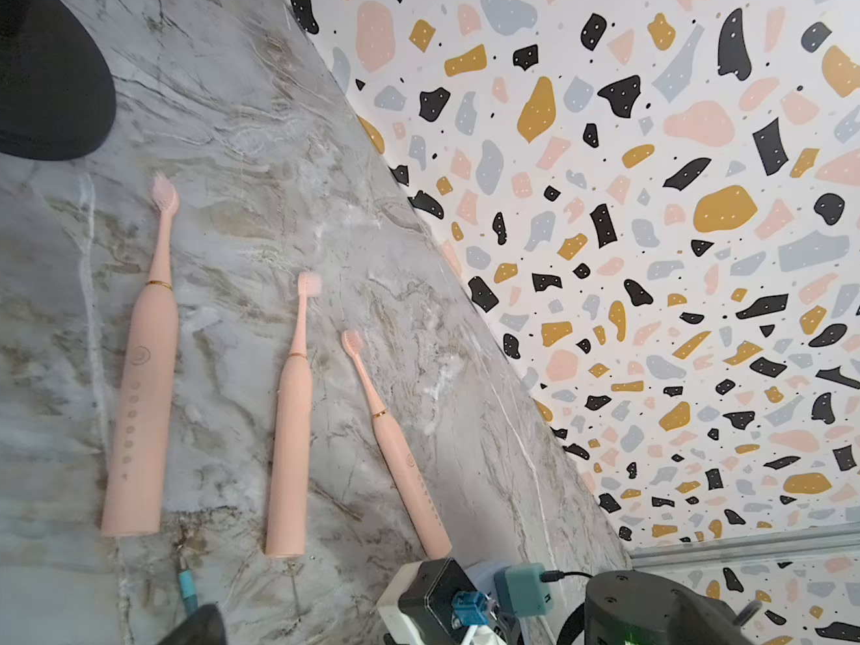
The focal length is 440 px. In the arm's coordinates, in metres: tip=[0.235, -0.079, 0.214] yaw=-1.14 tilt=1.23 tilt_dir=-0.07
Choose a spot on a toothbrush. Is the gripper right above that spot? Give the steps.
Toothbrush: pixel (138, 402)
Spot straight below the gripper: (83, 632)
Offset right in the picture ≈ -0.014 m (measured in the arm's xy plane; from this camera angle, the point appears right of the landing spot)
Offset up in the picture ≈ 0.100 m
Picture right, in the arm's axes = (cos(yaw), sin(yaw)) = (cos(-1.14), sin(-1.14)) = (0.418, -0.909)
Picture up, in the arm's axes = (-sin(yaw), cos(yaw)) = (0.909, 0.418)
Move = offset right · picture right + offset up · picture up = -0.014 · (0.418, -0.909) + 0.100 · (0.909, 0.418) = (0.085, 0.055) m
Goal = tip + move = (0.235, -0.079) + (0.085, 0.055) = (0.320, -0.024) m
Length of the move = √(0.085² + 0.055²) = 0.101 m
Lined up (within 0.02 m)? 0.101 ≥ 0.02, so no
